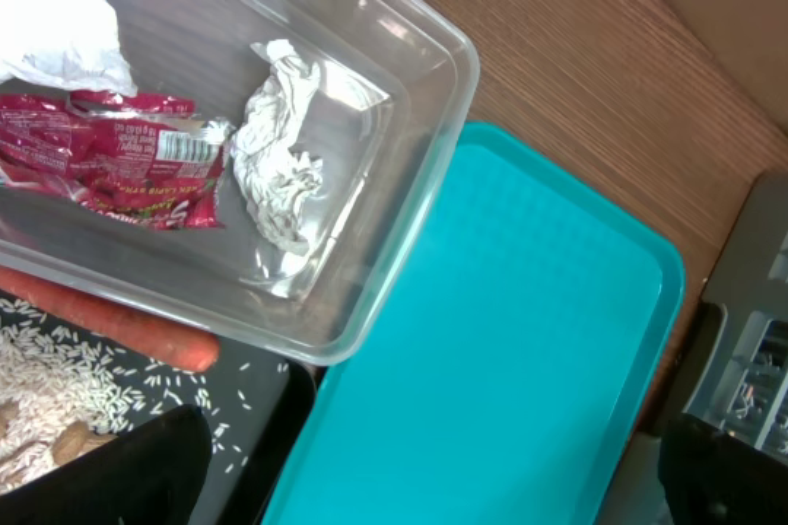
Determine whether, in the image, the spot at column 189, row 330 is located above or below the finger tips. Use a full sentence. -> In the image, the spot at column 189, row 330 is above the finger tips.
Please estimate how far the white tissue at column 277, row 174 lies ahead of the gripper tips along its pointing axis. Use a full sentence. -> The fingertips would draw level with the white tissue at column 277, row 174 after a forward move of 20.7cm.
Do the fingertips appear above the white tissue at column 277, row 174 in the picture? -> No.
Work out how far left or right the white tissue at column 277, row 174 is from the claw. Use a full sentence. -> Measured left/right from the fingertips, the white tissue at column 277, row 174 sits 9.4cm left.
